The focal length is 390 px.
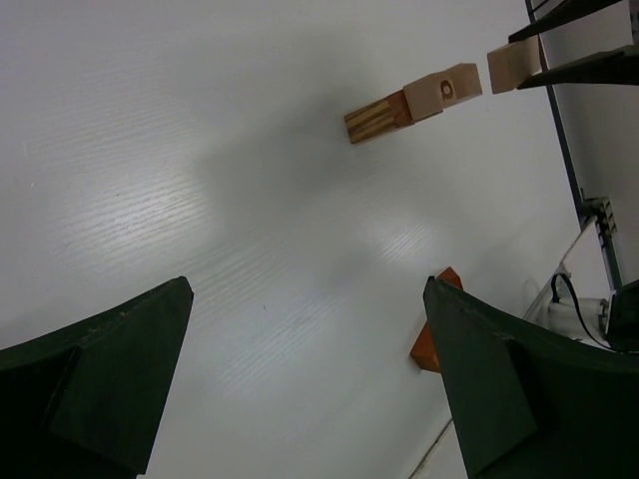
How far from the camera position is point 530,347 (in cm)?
8.0

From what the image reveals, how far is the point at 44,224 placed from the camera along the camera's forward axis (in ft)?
0.747

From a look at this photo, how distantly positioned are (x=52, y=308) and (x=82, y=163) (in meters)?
0.090

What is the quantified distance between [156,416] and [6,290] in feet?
0.515

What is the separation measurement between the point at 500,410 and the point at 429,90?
28.4cm

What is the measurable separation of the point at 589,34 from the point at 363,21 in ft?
2.270

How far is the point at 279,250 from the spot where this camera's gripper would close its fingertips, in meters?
0.184

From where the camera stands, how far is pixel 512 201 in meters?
0.612

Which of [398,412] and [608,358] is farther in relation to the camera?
[398,412]

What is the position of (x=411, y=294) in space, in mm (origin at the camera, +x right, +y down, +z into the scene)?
(99, 61, 438)

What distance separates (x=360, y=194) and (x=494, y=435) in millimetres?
320

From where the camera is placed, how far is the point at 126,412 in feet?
0.339

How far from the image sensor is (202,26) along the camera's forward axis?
0.300 m

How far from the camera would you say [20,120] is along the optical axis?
0.224 metres

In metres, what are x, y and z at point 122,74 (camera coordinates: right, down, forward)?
(-0.135, -0.111, 0.261)

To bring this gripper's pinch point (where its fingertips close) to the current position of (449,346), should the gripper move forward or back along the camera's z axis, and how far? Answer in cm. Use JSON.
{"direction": "back", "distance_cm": 2.6}

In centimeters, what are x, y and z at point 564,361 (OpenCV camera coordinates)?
(4.3, 2.2, 6.9)

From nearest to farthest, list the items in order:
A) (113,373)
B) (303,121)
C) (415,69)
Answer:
(113,373) → (303,121) → (415,69)

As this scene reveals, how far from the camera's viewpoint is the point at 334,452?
0.353 meters

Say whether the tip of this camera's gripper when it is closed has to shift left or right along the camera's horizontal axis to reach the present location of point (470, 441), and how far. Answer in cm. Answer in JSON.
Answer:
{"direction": "right", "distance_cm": 4.7}

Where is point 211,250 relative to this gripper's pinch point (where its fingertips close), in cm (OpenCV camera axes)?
(-7.7, -1.0, 14.3)

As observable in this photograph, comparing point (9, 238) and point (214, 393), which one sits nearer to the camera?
point (9, 238)

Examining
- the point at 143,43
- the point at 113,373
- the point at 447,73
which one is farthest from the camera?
the point at 447,73

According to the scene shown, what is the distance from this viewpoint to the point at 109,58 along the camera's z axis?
0.841 feet

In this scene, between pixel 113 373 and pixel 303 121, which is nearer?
pixel 113 373

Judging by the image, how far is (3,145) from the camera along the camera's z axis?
21.8cm

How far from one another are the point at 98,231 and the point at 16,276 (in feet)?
0.160
